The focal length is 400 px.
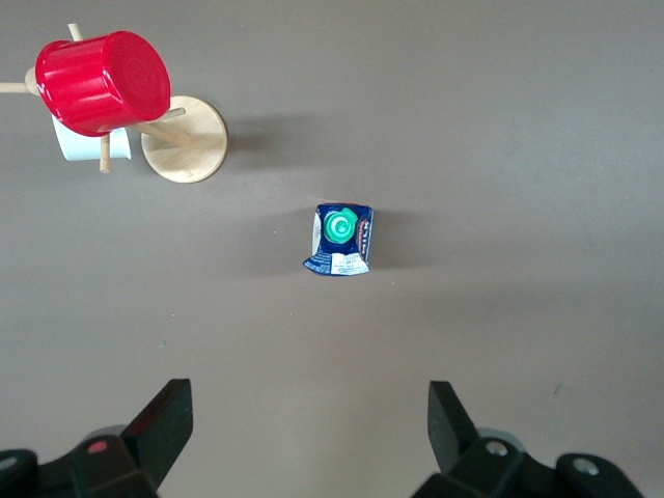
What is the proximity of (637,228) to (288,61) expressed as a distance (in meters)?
0.57

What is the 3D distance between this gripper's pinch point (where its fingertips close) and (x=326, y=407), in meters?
0.51

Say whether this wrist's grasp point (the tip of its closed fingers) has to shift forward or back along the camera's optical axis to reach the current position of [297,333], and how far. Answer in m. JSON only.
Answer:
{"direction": "forward", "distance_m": 0.462}

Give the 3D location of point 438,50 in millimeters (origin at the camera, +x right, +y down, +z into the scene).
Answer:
(147, -289, 568)

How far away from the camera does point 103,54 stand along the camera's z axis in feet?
0.94

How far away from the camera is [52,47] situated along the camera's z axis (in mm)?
310

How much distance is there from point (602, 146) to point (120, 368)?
0.81 meters

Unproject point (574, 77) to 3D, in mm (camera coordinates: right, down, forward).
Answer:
(341, -252, 569)

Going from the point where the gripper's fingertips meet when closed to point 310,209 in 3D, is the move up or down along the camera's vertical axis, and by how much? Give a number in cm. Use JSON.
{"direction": "up", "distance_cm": 12.8}

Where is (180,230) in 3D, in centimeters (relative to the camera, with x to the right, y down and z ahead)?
(-23.6, -3.4, 61.0)

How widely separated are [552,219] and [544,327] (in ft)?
0.54

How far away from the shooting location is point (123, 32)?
299mm

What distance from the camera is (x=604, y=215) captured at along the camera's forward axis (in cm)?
59.2

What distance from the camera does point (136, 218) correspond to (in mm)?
609

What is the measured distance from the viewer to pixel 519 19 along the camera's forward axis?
56.0 cm

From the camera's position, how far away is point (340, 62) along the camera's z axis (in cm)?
57.3

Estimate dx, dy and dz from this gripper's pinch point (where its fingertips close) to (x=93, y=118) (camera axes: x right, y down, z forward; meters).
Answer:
(-0.181, -0.169, 0.151)

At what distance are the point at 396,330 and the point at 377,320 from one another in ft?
0.11

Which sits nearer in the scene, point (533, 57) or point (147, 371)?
point (533, 57)

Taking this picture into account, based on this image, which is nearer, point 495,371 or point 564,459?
point 564,459

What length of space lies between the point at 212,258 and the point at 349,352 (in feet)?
0.84

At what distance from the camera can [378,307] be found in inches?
24.32

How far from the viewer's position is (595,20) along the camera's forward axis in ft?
1.83

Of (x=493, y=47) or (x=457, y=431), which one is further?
(x=493, y=47)

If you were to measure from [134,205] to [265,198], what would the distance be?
0.656 ft
